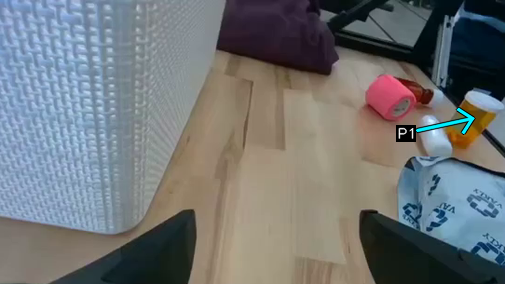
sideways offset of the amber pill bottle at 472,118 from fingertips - right: 286 mm
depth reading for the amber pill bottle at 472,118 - 402 mm
